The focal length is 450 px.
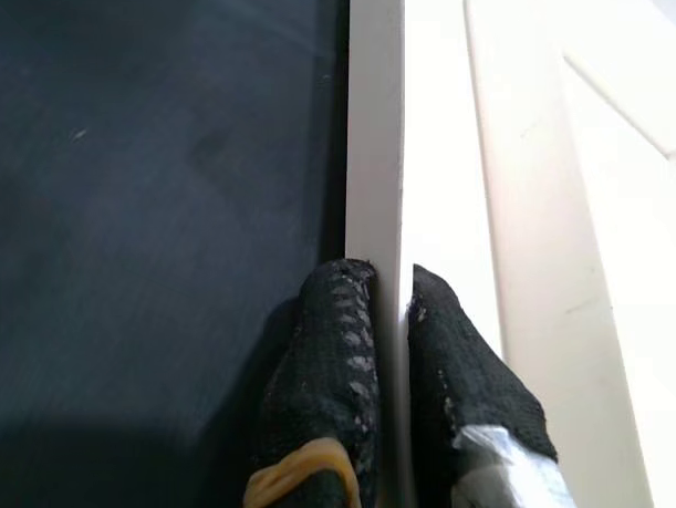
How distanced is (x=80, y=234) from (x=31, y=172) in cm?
1.7

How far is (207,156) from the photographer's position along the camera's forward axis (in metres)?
0.123

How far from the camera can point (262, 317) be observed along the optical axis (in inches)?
4.39

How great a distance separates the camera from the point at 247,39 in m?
0.147

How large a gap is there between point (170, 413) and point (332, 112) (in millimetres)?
107

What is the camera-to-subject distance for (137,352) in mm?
94

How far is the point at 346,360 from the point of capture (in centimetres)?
6.2

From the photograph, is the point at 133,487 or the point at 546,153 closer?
the point at 133,487

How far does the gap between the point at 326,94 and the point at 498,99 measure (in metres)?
0.077

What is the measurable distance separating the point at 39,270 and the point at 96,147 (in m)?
0.034

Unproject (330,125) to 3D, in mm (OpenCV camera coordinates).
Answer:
(-3, -43, 151)

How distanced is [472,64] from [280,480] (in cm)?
19.5

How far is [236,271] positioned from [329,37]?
0.104 m

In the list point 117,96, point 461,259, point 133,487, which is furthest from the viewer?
point 461,259

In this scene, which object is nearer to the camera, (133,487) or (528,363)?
(133,487)

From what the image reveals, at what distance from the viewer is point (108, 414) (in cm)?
8.7

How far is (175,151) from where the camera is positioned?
0.119 meters

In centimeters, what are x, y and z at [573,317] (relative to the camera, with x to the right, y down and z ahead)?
(7.3, 1.9, 14.0)

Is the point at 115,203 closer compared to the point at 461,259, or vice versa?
the point at 115,203

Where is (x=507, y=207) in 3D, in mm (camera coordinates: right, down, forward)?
(63, -17, 168)

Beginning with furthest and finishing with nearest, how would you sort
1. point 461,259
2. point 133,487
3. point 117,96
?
1. point 461,259
2. point 117,96
3. point 133,487

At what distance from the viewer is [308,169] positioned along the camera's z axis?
0.453 feet

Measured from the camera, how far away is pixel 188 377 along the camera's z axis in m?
0.097
